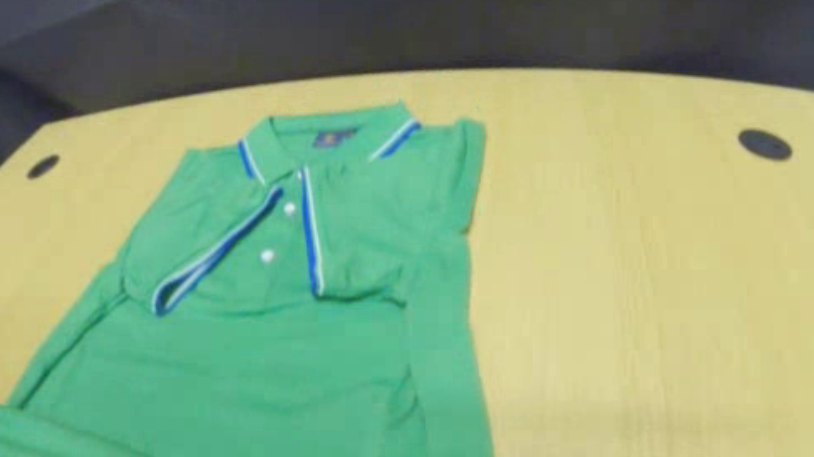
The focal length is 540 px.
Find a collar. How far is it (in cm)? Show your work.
Pixel: (376, 126)
Edges: (239, 156), (415, 119)
Size in pixels = √((415 − 239)² + (156 − 119)²) = 180 px
True size ≈ 17.5 cm
Distance = focal length × true size / size in pixels = 540 × 17.5 / 180 = 52.5 cm
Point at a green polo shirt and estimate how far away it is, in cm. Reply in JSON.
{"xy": [242, 410], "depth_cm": 30.3}
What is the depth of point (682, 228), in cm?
33.8
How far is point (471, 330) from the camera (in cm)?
31.3
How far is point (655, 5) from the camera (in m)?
0.431
